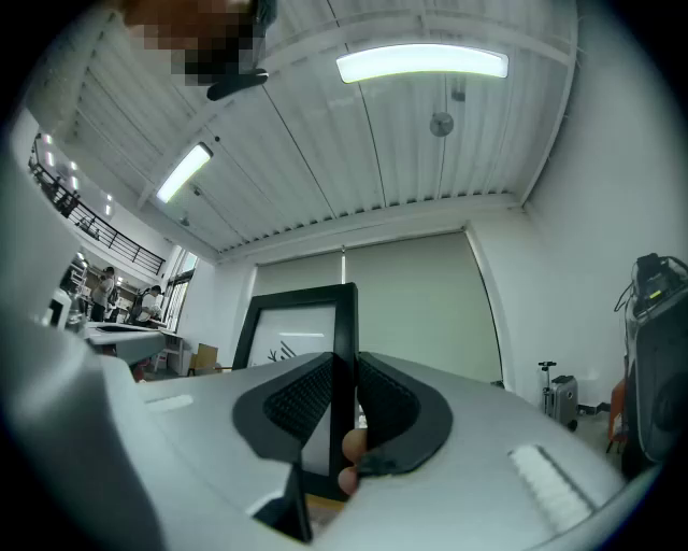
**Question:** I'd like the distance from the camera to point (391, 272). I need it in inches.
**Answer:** Around 78.6 in

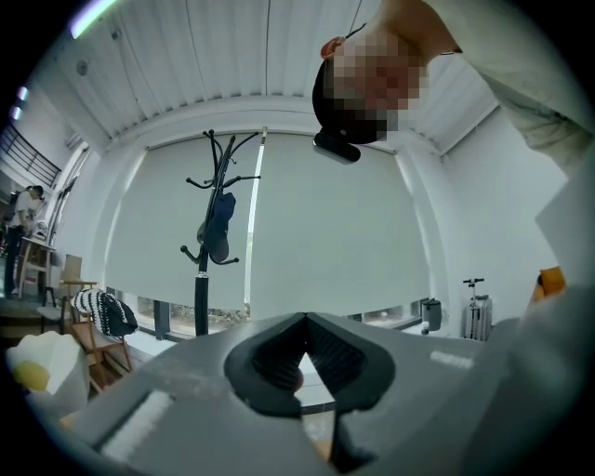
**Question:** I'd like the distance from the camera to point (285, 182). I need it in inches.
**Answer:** Around 47.0 in

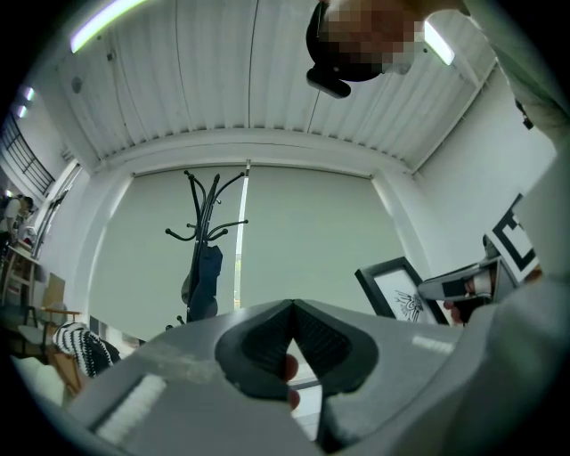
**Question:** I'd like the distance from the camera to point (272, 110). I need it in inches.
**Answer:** Around 47.4 in

